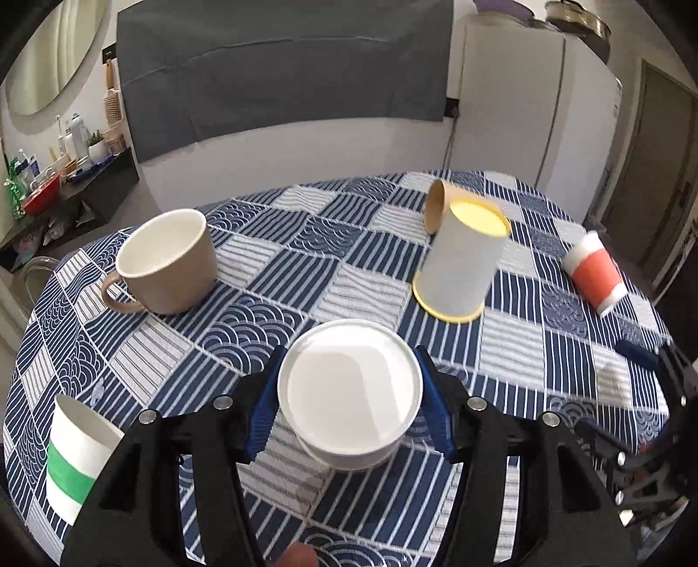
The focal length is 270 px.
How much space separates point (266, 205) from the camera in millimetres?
371

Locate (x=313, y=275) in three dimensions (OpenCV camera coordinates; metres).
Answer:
(-0.035, -0.008, 0.267)

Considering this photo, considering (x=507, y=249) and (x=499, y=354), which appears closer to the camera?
(x=499, y=354)

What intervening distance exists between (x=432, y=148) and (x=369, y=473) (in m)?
1.153

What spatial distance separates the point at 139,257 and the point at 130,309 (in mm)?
53

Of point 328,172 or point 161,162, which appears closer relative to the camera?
point 161,162

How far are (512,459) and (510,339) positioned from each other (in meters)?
0.114

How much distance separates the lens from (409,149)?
3.199 feet

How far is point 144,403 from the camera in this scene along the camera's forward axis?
0.520 ft

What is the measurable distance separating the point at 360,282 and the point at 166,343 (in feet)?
0.646

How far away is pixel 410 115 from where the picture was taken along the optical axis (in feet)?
2.834

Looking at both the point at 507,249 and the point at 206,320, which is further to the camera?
the point at 507,249

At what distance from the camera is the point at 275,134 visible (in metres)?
0.784

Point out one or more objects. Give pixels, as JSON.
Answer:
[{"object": "tan mug", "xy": [168, 261]}, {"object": "green-banded cup", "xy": [76, 453]}]

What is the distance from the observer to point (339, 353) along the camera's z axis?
0.340 feet

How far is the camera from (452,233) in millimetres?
193

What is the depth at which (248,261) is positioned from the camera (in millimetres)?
282

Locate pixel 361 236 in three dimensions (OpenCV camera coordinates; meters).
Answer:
(0.016, -0.056, 0.316)
